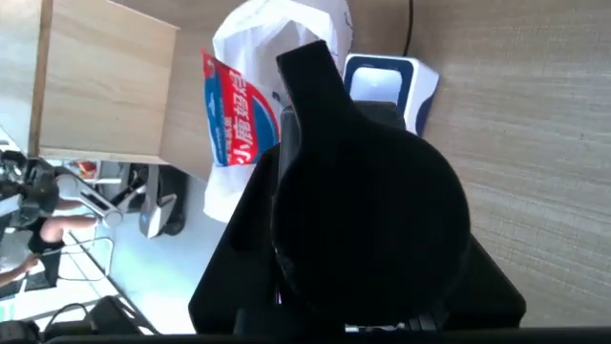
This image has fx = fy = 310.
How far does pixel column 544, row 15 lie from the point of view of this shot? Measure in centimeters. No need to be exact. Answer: Maybe 29 cm.
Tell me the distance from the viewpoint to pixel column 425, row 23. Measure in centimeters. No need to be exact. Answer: 37 cm from the camera.
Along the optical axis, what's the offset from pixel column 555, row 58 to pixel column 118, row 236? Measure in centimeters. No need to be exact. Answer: Pixel column 118, row 236 sits 233 cm further back.
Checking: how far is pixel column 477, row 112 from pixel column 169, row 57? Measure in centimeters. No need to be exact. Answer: Close to 70 cm.
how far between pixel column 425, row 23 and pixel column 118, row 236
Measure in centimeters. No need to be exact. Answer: Close to 292 cm.
